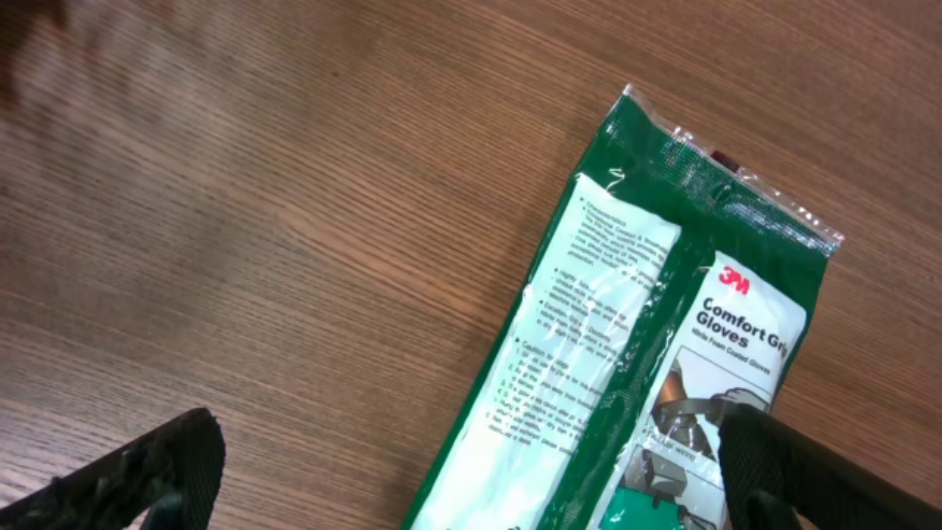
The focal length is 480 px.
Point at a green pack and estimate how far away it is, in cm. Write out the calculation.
Location: (655, 330)
Edge pixels: (514, 306), (721, 405)
Size in the image = sqrt((721 - 514)^2 + (405 - 306)^2) = 229 px
Actual size ≈ 10.3 cm
Depth = focal length * actual size / size in the image = 480 * 10.3 / 229 = 21.6 cm
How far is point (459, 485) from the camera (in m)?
0.189
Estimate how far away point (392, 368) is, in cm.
20.1
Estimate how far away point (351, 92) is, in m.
0.207
